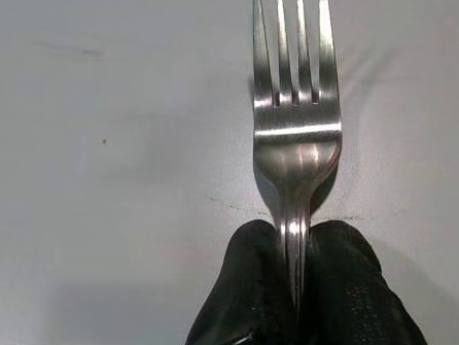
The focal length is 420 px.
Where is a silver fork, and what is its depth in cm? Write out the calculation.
Pixel: (296, 150)
Edges: (254, 139), (341, 139)
Size in the image = 341 - 254 = 87 px
Physical size ~ 2.4 cm
Distance = focal length * physical size / size in the image = 420 * 2.4 / 87 = 11.6 cm
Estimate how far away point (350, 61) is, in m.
0.13
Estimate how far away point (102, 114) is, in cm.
12.5
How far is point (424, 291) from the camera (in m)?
0.10
